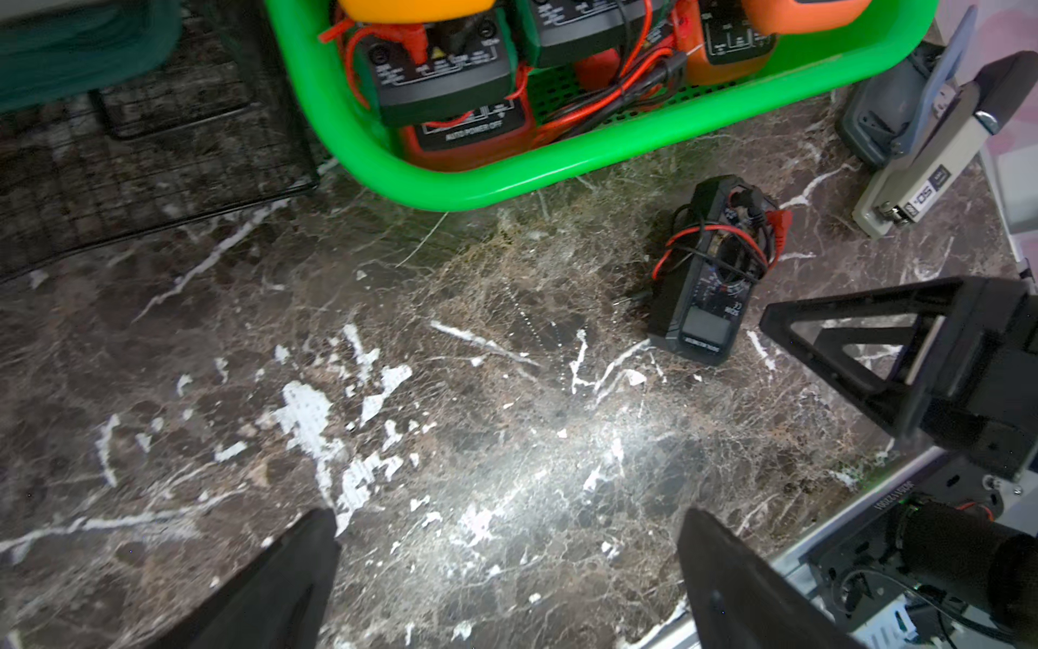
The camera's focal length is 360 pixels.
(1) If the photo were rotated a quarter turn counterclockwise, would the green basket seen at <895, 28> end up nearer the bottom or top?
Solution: Top
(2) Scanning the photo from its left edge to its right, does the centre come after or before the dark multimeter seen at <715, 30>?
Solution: Before
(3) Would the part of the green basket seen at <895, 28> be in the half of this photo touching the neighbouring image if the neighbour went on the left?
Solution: No
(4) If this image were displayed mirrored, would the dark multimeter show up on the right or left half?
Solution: Left
